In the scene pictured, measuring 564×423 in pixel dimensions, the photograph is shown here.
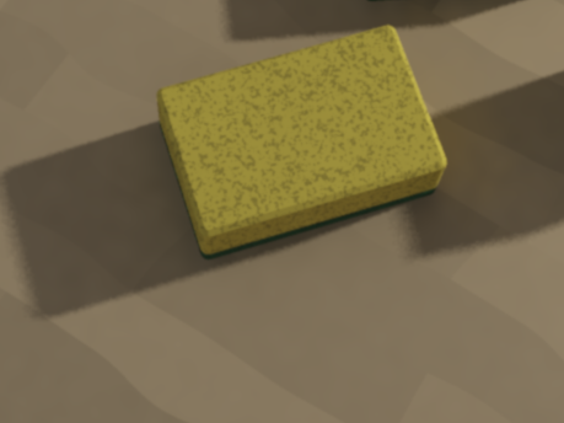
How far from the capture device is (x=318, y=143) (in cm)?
47.6

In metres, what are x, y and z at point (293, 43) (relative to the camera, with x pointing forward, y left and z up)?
(0.524, -0.005, 0.069)

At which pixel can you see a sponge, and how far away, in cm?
(299, 142), 47.6 cm

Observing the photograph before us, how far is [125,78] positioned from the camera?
0.516 metres

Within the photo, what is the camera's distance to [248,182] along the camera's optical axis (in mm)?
469

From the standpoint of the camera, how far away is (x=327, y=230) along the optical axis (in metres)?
0.497

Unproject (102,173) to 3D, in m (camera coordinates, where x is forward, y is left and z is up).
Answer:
(0.501, 0.072, 0.015)

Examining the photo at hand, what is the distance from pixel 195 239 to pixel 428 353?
10.0 cm

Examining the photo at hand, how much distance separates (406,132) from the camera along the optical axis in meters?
0.479

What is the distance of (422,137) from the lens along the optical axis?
0.479 m

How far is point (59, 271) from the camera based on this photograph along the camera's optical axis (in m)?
0.486

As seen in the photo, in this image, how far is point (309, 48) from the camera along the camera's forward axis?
1.609 feet

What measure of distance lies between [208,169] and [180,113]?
0.082ft
